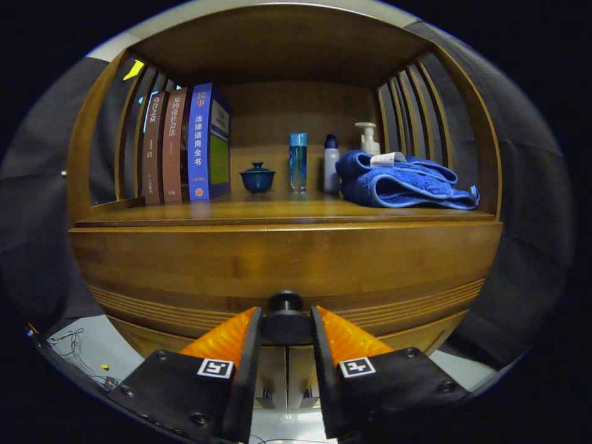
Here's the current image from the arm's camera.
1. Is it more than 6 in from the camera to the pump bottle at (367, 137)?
Yep.
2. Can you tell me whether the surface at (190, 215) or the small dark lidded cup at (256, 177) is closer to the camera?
The surface at (190, 215) is closer to the camera.
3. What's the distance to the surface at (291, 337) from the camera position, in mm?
Close to 117 mm.
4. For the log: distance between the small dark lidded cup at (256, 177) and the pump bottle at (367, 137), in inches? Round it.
About 10 in apart.
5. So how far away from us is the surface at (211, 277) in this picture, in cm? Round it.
I'd estimate 14 cm.
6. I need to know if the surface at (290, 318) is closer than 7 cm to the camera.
Nope.
